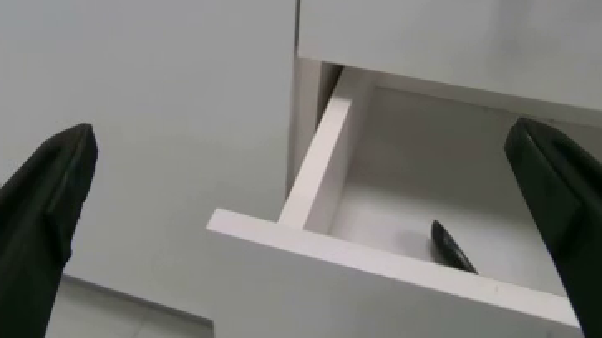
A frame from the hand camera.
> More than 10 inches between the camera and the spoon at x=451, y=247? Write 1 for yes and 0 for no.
1
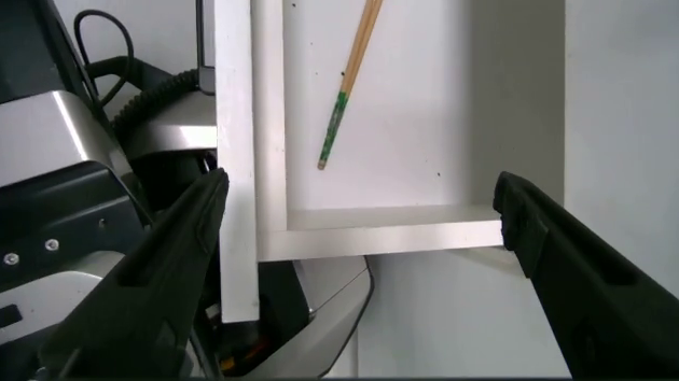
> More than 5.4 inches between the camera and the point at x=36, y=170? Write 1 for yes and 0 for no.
1
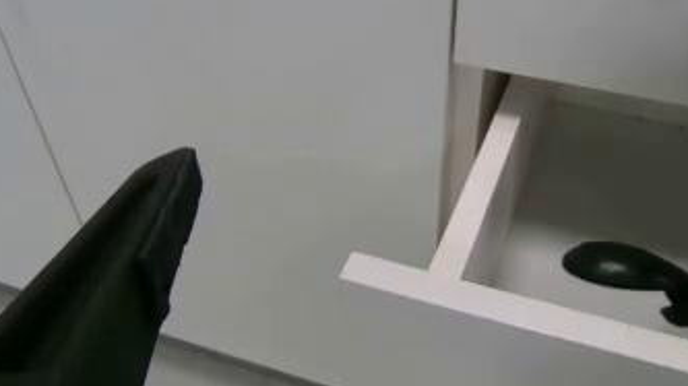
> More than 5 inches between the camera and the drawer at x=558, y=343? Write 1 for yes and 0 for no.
1
